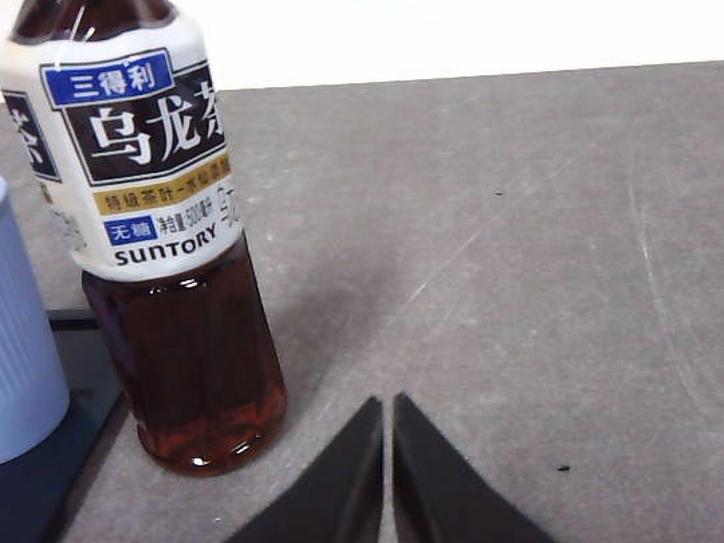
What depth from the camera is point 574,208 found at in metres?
0.416

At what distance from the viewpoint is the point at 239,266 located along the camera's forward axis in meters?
0.216

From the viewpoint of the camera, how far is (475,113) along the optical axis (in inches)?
23.07

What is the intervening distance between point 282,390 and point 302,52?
19.98 inches

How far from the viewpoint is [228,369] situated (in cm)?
23.1

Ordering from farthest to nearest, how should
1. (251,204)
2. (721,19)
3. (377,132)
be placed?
1. (721,19)
2. (377,132)
3. (251,204)

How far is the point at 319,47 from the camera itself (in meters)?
0.673

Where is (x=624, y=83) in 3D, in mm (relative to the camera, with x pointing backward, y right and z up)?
(-621, 273, 195)

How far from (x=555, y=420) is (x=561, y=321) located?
0.071 metres

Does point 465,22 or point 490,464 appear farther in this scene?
point 465,22

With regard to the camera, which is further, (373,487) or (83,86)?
(83,86)

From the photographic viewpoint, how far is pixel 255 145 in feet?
1.829

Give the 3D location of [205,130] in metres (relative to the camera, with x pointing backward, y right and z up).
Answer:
(-0.187, -0.048, 0.043)

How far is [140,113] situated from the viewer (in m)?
0.170

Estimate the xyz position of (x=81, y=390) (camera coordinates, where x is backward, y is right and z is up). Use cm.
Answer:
(-29.9, -13.5, -5.8)

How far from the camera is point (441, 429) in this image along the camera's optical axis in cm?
26.3

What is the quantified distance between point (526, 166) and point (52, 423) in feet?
1.209

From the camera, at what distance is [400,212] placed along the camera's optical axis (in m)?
0.433

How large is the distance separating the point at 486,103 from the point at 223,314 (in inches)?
18.30

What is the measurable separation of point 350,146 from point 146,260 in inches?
14.56

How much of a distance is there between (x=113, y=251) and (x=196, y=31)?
7.1cm

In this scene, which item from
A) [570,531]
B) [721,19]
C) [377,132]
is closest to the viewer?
[570,531]
